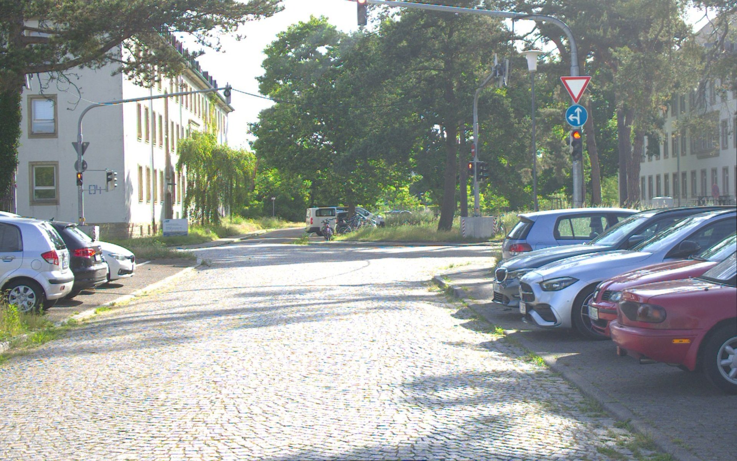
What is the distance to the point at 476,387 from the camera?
37.0 ft

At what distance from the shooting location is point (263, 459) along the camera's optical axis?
26.4 feet

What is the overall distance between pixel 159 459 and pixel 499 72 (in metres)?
50.9

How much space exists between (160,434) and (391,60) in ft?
186

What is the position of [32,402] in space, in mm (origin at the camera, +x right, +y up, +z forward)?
(-2697, -1419, 10630)

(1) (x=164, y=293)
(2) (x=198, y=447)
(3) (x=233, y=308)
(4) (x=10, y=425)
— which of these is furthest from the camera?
(1) (x=164, y=293)

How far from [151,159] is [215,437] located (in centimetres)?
6511

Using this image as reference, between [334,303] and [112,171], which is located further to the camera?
[112,171]

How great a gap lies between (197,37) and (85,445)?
1307 inches

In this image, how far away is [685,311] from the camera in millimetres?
10605

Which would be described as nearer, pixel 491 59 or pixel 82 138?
pixel 491 59

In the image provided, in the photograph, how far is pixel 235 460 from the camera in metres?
8.03

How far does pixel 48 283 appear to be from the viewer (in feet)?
64.4

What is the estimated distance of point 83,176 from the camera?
6841 cm

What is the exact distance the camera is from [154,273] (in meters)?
32.4

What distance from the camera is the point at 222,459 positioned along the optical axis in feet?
26.1

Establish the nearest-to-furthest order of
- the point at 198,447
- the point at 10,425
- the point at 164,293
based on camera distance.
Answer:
the point at 198,447, the point at 10,425, the point at 164,293

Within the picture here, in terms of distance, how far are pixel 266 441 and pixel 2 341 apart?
7.56 metres

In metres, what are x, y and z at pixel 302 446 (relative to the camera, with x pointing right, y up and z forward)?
(-0.41, -1.42, 8.49)

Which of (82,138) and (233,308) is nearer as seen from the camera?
(233,308)

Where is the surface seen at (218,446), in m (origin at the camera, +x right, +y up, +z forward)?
(-0.94, -1.39, 8.37)

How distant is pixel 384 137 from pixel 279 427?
175 feet

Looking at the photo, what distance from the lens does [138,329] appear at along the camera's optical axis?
17182 millimetres
